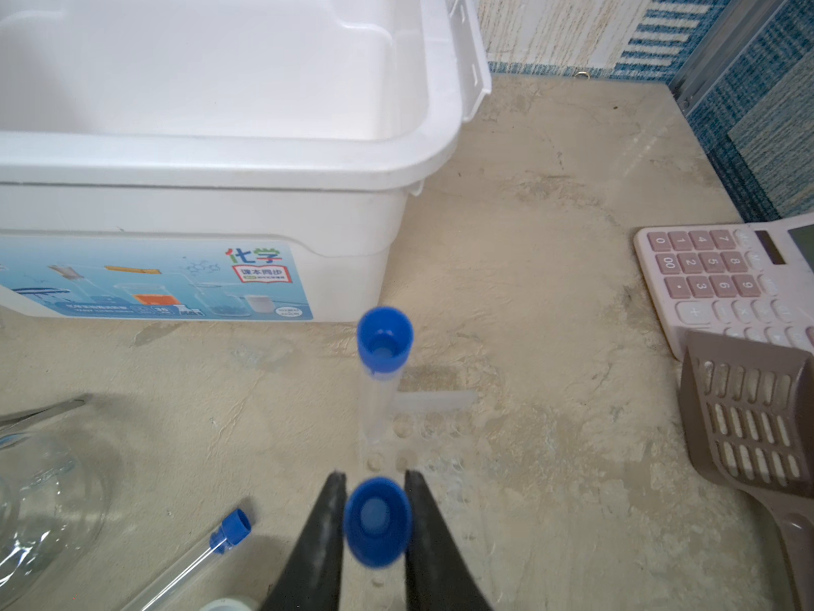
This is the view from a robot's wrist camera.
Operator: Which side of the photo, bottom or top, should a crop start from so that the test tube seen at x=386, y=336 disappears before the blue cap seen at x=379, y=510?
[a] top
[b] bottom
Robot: [a] top
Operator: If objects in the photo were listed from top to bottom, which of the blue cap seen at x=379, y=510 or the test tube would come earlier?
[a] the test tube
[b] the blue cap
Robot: [a] the test tube
